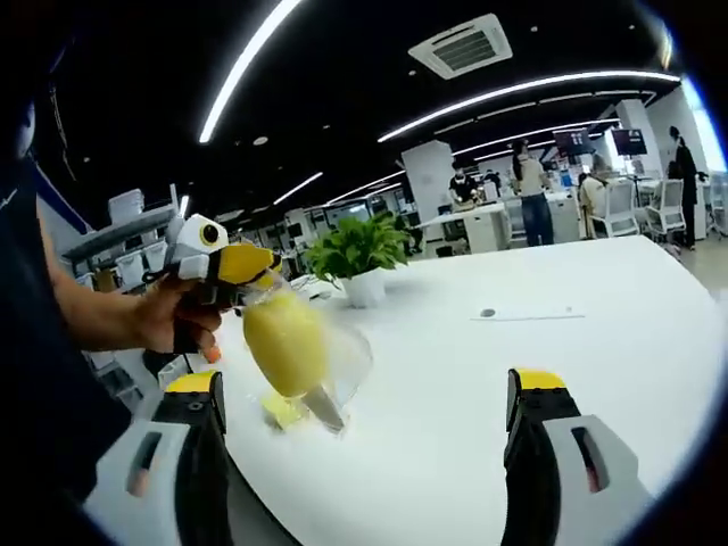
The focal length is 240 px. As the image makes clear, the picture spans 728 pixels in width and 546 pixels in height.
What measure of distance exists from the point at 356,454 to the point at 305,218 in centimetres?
586.2

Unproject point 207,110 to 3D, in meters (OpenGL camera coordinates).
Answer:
(-1.681, 1.685, -1.706)

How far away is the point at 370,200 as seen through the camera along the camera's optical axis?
567.6cm

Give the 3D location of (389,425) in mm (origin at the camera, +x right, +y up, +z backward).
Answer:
(37, -242, -311)

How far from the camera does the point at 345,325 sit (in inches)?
29.70

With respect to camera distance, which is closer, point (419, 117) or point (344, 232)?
point (344, 232)

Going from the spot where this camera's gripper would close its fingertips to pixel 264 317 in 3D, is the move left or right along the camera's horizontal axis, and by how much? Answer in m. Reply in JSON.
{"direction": "left", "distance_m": 0.080}

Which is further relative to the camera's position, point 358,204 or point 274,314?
point 358,204

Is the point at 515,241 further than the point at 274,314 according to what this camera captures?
Yes

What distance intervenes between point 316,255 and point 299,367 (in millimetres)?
692

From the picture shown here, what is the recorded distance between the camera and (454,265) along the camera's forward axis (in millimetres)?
993

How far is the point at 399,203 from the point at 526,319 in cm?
567.4

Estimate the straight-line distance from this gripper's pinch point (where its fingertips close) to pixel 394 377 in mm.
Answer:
344

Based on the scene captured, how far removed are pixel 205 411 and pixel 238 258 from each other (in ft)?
0.41

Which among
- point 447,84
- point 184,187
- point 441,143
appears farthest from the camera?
point 441,143

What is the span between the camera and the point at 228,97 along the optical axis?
5.128 ft

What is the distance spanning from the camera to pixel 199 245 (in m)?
0.22

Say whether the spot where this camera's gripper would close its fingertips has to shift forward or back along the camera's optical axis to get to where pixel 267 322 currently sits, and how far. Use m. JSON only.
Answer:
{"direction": "forward", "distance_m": 0.021}

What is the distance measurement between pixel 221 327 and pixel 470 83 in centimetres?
401.3

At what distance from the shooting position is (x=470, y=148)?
5.10 meters

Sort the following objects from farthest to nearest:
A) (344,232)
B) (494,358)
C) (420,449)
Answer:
(344,232) → (494,358) → (420,449)

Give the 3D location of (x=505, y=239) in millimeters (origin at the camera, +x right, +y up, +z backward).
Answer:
(1916, 409, -2869)

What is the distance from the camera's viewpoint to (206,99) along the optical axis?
60.87 inches

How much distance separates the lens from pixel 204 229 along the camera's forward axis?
229mm

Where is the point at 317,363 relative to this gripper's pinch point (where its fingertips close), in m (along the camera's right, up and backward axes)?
(-0.044, -0.009, -0.025)

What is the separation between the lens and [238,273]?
0.540 ft

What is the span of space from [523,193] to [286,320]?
270.5 centimetres
